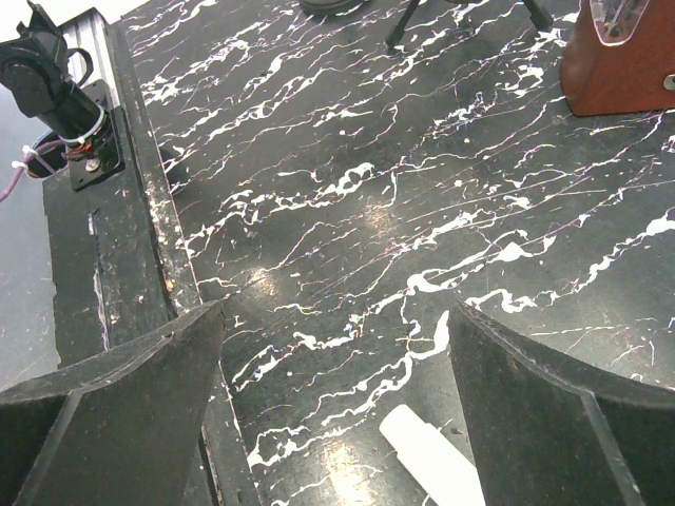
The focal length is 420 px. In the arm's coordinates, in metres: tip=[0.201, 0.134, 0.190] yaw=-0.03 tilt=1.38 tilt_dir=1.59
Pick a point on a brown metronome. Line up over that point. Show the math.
Brown metronome: at (619, 52)
Spot straight below the gripper: (396, 400)
Gap right in the image ≈ 0.195 m
Gap up in the image ≈ 0.234 m
Image right, in the arm's axes = (cos(yaw), sin(yaw)) = (cos(-0.03), sin(-0.03)) = (1.000, -0.030)
Image up, in the arm's axes = (-sin(yaw), cos(yaw)) = (0.030, 1.000)
Move = gap right × image right + gap up × image up = 0.195 × (1.000, -0.030) + 0.234 × (0.030, 1.000) = (0.202, 0.228) m
Target = tip + move = (0.201, 0.134) + (0.202, 0.228) = (0.403, 0.362) m
Length of the move = √(0.202² + 0.228²) = 0.305 m
Lined up before the move (within 0.02 m)? 0.305 ≥ 0.02, so no
